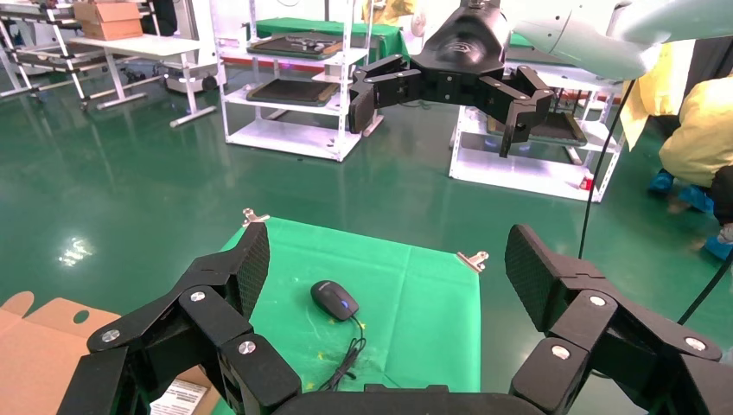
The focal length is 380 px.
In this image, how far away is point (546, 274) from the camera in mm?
123

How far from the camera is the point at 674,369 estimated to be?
0.089 meters

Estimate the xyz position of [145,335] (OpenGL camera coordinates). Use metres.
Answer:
(-0.056, -0.031, -0.094)

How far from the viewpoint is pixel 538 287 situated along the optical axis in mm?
129

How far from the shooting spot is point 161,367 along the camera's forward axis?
0.325 feet

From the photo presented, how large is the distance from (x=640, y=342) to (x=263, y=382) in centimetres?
9.5

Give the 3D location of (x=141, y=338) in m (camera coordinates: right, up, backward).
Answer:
(-0.056, -0.032, -0.093)

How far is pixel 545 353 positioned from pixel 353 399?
0.046 m

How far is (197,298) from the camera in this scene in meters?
0.104

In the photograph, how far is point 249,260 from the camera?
13.2 centimetres

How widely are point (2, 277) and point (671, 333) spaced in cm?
248.7

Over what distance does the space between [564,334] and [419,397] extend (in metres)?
0.043

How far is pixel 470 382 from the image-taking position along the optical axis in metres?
0.639

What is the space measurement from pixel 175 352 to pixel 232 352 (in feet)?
0.087

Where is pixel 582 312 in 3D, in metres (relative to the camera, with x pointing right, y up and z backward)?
(0.057, -0.027, -0.099)

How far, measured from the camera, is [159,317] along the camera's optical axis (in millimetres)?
100

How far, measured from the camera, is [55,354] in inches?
24.33

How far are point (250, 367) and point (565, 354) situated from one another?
2.76 inches
